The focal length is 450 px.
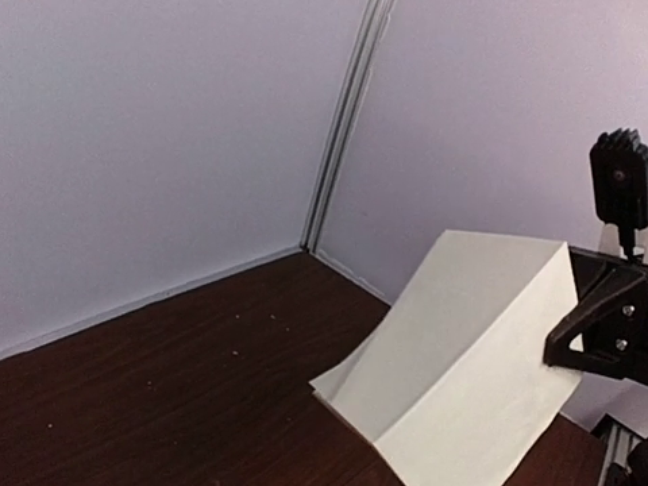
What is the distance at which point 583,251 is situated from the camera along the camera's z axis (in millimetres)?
252

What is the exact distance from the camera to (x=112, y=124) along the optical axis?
0.539 m

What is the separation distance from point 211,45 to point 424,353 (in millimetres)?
565

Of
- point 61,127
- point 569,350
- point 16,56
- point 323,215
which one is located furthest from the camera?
point 323,215

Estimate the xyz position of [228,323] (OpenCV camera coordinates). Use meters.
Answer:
(-0.148, 0.122, 0.688)

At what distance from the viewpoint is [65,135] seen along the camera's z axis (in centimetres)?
49.2

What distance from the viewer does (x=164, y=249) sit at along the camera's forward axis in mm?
701

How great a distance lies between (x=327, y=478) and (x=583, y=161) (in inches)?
23.40

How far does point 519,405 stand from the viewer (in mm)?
194

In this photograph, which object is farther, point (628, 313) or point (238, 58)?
point (238, 58)

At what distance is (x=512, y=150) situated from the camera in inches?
27.67

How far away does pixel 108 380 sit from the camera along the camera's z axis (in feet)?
1.726

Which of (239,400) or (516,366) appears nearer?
(516,366)

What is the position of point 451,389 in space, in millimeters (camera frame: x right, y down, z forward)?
(50, 58, 169)

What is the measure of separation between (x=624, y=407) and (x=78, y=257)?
91.5 centimetres

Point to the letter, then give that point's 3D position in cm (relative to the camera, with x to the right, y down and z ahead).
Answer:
(466,370), at (5.7, 5.1, 17.2)

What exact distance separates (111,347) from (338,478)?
35.2 cm

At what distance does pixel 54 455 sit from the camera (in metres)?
0.406
